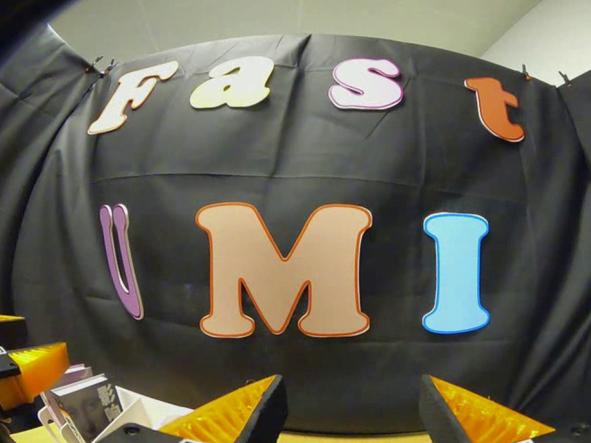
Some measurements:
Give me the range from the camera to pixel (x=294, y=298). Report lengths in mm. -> 580 millimetres.
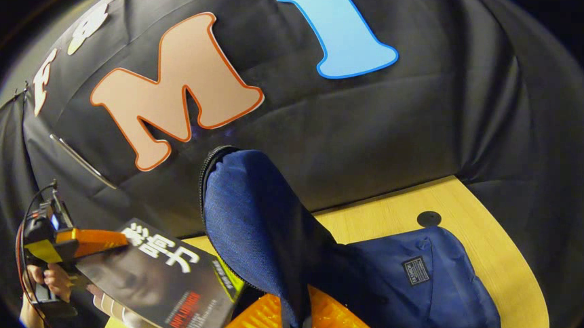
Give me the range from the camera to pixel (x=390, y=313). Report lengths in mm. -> 190 millimetres.
